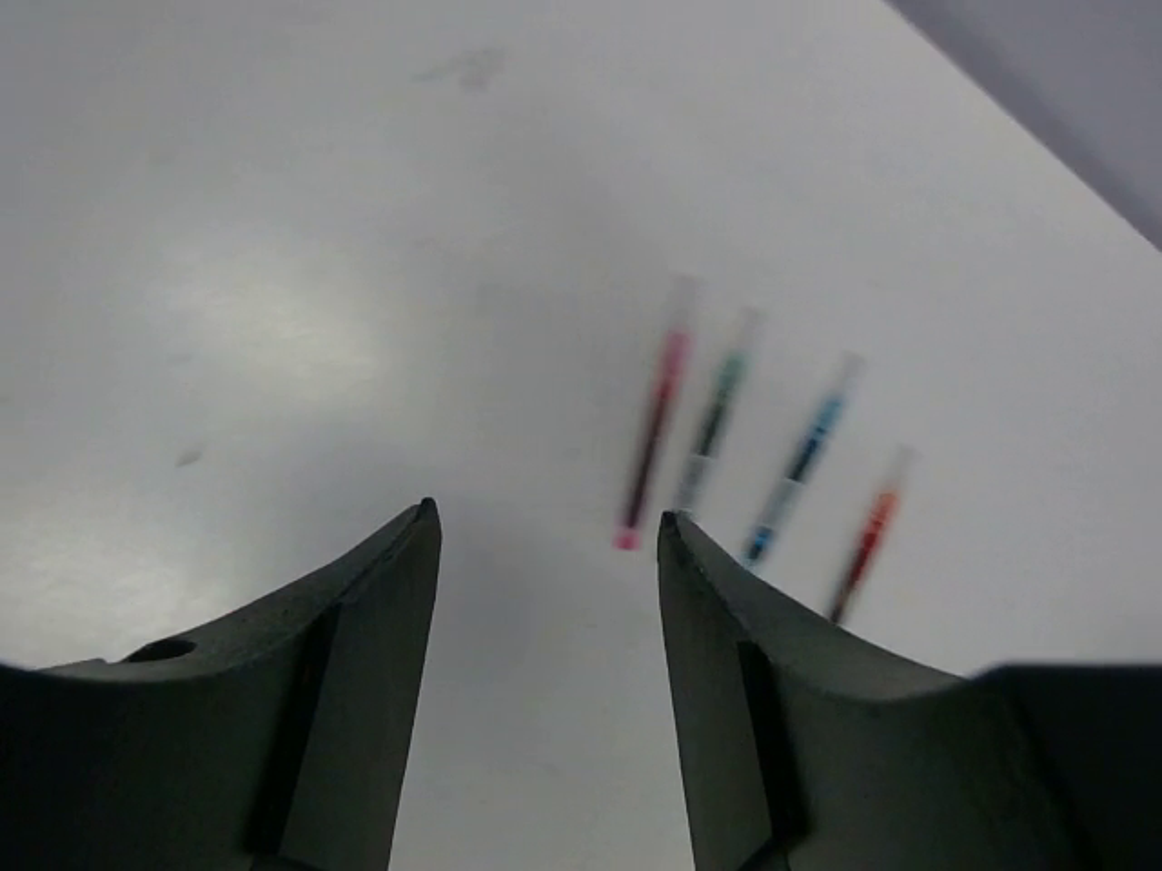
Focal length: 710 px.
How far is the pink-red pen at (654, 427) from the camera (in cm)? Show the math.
Actual size ~ 13.1 cm
Opposite edges: (624, 549), (687, 299)
Size in pixels = sqrt((687 - 624)**2 + (549 - 299)**2) = 258 px
Depth = focal length * actual size / size in pixels = 710 * 13.1 / 258 = 36.1 cm
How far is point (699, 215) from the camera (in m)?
0.365
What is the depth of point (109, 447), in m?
0.282
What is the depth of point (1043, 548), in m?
0.457
